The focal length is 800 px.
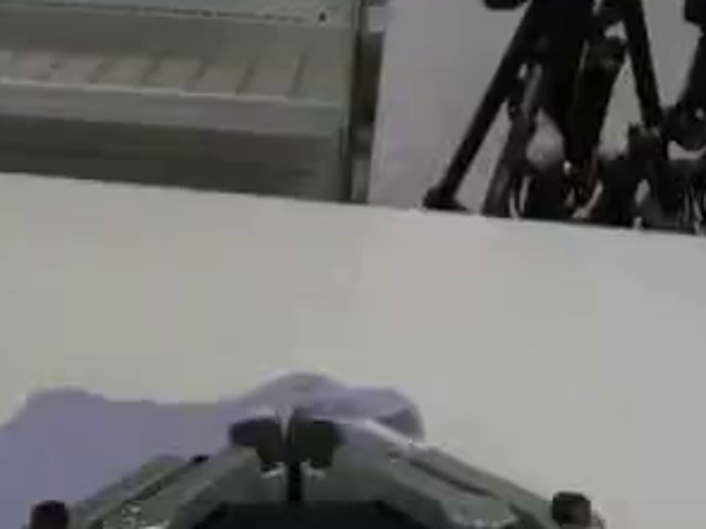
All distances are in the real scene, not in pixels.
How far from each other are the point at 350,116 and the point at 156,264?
1.512ft

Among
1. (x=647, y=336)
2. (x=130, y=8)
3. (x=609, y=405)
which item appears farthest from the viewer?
(x=130, y=8)

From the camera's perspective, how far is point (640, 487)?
29.1cm

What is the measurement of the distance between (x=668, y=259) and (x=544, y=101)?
1.698 ft

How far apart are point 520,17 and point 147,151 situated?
58.6 centimetres

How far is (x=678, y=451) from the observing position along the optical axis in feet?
1.019

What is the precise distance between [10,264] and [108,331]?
0.083m

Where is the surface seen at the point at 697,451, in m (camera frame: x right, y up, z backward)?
(0.128, -0.070, -0.312)

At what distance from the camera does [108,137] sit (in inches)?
47.32

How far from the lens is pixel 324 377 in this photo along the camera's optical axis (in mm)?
327

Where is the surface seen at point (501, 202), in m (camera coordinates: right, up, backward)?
(0.172, 0.073, -0.963)

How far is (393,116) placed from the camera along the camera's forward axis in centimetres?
122.8

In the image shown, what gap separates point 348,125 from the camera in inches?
33.29

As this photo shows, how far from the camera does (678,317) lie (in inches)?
15.64

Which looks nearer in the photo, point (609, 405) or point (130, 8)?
point (609, 405)

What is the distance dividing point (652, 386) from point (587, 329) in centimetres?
4.4

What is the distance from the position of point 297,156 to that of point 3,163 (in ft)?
1.586

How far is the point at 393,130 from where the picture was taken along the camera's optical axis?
4.068ft

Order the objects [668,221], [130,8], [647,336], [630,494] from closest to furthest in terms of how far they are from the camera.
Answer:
[630,494] → [647,336] → [668,221] → [130,8]

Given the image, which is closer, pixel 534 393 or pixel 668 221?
pixel 534 393

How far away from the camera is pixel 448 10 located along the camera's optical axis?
1152 millimetres

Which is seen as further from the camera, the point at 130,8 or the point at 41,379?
the point at 130,8

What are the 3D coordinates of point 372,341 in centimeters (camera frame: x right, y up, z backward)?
(0.7, -3.4, -35.4)
